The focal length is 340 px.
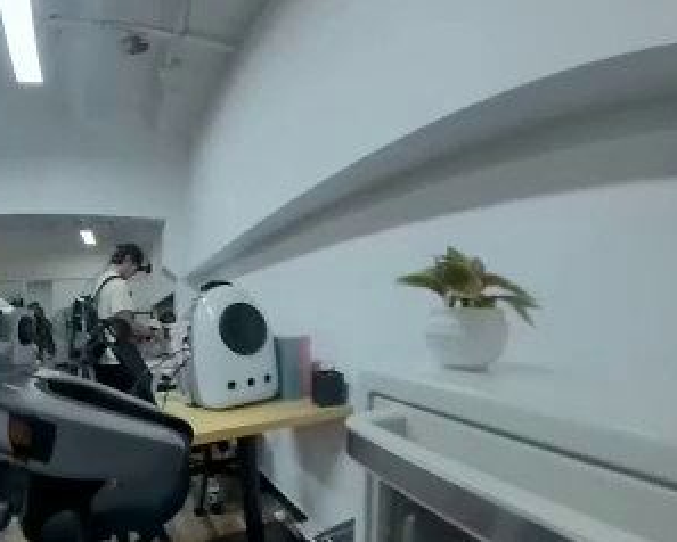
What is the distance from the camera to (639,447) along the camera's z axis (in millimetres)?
86

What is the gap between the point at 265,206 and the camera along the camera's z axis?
163.6 centimetres

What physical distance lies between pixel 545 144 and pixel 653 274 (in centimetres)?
36.8

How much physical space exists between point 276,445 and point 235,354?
874 mm

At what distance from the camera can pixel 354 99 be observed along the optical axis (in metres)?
1.118

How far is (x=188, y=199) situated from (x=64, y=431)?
369.9cm

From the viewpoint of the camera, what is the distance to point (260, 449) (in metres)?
1.890

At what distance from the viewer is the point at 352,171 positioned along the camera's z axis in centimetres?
111.6

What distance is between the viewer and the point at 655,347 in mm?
455

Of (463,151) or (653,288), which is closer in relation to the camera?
(653,288)

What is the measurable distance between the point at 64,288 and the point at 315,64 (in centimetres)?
414.6

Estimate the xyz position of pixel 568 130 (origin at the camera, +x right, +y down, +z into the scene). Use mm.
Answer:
(474, -331, 666)

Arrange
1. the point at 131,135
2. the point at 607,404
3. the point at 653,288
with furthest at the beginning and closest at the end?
the point at 131,135
the point at 653,288
the point at 607,404

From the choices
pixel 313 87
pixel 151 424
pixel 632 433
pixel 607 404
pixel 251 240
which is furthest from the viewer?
pixel 251 240

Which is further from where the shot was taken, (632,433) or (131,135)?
(131,135)

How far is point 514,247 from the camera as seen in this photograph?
0.741m

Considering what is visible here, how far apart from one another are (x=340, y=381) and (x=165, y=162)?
3.383 metres

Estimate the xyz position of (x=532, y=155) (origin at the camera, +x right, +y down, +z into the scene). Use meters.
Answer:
(0.423, -0.283, 0.733)

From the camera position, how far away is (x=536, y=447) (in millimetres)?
123

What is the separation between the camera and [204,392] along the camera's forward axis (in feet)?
3.451

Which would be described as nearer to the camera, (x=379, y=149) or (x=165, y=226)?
(x=379, y=149)

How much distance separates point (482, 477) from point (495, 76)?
2.570ft

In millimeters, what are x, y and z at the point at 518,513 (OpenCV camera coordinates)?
(59, 76, 83)
